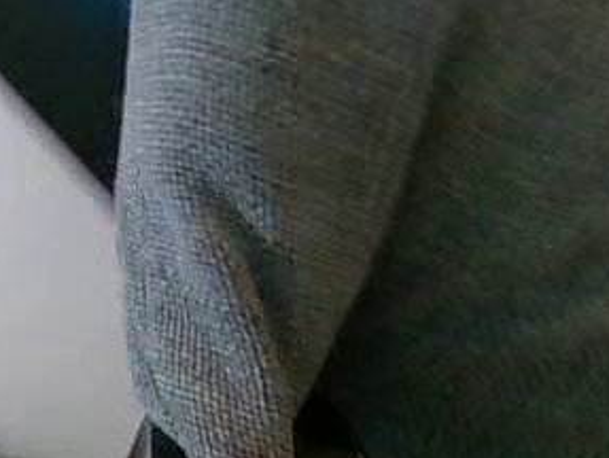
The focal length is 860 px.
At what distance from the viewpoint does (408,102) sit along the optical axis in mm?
89

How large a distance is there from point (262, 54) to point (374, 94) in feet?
0.039

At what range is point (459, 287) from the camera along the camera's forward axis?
0.100 metres

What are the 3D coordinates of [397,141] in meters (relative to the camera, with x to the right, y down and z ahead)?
(0.009, -0.009, 0.089)

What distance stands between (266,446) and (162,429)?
0.011 m

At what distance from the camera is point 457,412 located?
103 mm

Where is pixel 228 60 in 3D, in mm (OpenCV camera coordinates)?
(-8, -16, 86)

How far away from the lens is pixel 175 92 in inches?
3.38

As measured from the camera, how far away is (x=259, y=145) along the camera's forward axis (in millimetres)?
85

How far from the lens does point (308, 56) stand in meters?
0.086

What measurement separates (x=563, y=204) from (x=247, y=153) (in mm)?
39

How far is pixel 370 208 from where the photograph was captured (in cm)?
8.8

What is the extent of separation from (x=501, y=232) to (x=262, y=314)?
0.033 meters

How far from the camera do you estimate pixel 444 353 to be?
0.335ft

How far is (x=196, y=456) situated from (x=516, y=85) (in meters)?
0.052

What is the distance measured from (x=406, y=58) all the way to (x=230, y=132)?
0.063 feet

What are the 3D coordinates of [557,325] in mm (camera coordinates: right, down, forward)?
(28, 11, 104)

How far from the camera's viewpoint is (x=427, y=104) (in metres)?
0.092
